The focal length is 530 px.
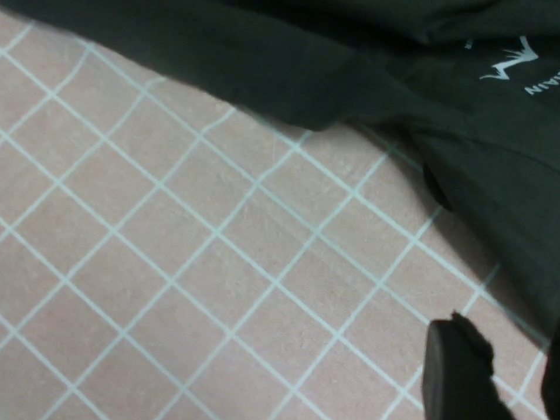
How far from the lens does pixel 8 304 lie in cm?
32.7

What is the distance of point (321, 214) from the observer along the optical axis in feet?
1.109

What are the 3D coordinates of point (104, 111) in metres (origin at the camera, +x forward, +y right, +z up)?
(0.364, -0.116, 0.065)

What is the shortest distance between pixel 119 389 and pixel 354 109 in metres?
0.214

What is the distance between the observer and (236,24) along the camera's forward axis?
14.22 inches

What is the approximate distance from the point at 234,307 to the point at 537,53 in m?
0.256

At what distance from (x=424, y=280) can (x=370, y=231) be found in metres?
0.045

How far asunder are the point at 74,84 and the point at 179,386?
8.32 inches

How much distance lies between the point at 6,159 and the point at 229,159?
143mm

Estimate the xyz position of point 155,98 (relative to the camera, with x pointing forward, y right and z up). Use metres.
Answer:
(0.365, -0.083, 0.075)

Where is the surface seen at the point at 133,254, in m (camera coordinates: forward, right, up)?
(0.334, -0.090, -0.028)

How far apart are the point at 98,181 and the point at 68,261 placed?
53 mm

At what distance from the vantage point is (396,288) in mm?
323

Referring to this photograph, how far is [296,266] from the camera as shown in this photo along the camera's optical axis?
329mm

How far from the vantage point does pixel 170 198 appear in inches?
13.54

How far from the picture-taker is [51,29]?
15.11 inches

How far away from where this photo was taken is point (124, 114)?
0.363 metres

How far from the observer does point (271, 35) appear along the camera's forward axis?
0.356 m
